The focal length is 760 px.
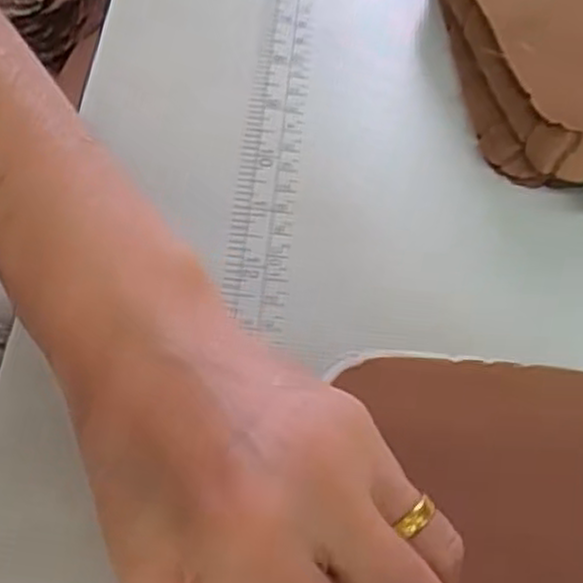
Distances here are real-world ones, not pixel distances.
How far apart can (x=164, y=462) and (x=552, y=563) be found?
12.6cm

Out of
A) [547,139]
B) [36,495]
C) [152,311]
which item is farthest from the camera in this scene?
[547,139]

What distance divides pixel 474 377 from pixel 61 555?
0.459ft

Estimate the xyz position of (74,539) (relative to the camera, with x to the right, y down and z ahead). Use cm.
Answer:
(-6.3, 7.2, 21.9)

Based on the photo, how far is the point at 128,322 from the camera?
0.651 ft

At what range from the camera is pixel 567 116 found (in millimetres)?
276

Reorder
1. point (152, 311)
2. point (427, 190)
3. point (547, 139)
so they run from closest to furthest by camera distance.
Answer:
point (152, 311) < point (547, 139) < point (427, 190)

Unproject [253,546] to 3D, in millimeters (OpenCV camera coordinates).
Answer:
(-8, 53, 155)

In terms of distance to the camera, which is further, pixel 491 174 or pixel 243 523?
pixel 491 174

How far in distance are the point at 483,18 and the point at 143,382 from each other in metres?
0.208

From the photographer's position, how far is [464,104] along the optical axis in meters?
0.316

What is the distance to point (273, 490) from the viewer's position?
16.0 centimetres

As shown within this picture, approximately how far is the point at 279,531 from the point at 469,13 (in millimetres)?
239

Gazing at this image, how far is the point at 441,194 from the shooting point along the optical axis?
30.7 centimetres

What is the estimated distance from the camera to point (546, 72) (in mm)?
285

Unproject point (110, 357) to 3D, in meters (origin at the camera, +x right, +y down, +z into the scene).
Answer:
(-0.046, 0.017, 0.195)

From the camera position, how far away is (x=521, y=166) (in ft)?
0.960

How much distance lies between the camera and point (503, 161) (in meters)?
0.294

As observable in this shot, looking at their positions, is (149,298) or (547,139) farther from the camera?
(547,139)

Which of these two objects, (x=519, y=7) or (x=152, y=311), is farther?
(x=519, y=7)

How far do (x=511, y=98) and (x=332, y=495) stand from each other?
0.620 ft

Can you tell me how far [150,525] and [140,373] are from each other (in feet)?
0.121

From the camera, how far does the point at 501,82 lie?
0.294 m
